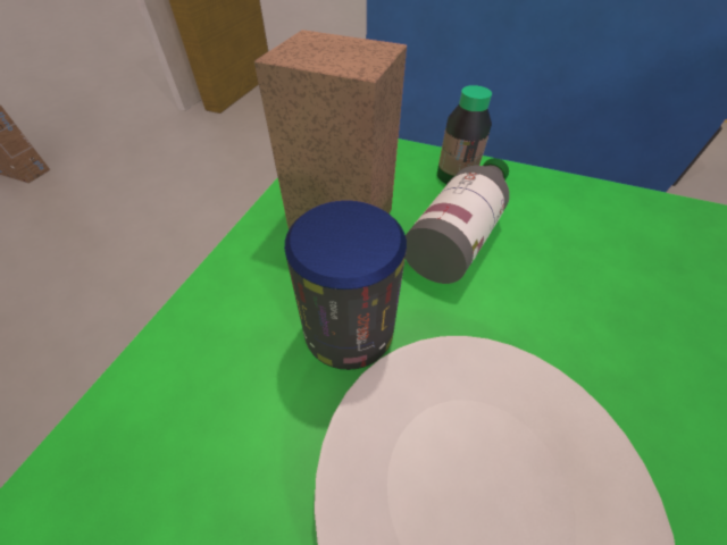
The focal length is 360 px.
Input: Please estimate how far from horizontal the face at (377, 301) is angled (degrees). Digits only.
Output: 90
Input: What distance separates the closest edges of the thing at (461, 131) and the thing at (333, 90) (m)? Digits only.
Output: 0.083
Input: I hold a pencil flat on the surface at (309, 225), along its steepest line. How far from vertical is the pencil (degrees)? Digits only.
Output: 90
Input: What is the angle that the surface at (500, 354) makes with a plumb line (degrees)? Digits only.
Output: 66
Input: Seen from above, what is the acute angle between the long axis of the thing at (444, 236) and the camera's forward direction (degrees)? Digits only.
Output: 33
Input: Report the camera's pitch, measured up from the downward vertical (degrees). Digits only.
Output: 40
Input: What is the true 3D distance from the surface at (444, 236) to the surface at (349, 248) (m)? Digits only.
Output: 0.110
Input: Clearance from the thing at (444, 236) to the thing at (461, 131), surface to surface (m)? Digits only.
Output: 0.009
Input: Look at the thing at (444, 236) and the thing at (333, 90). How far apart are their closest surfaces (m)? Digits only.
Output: 0.032
